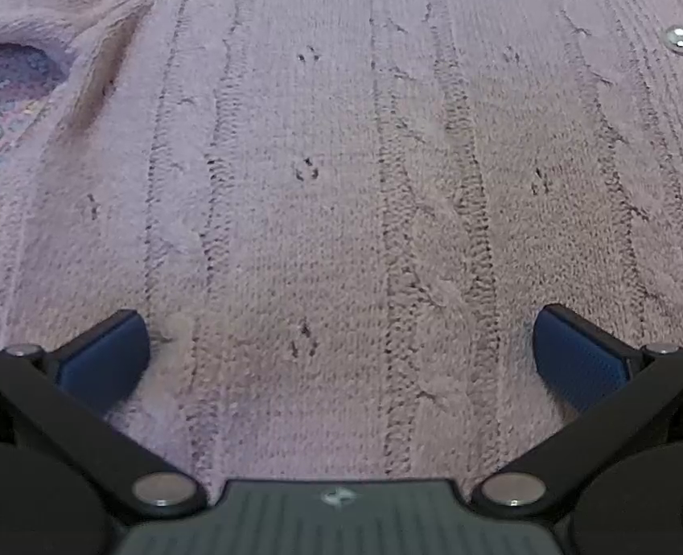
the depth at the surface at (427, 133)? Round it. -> 17 centimetres
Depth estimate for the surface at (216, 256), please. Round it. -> 16 centimetres
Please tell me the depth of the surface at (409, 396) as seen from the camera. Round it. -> 14 centimetres
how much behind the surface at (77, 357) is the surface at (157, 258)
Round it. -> 6 centimetres
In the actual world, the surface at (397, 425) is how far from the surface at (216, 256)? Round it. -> 7 centimetres
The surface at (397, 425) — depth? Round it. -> 14 centimetres
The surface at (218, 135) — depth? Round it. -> 18 centimetres
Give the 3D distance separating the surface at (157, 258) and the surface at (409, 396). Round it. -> 8 centimetres
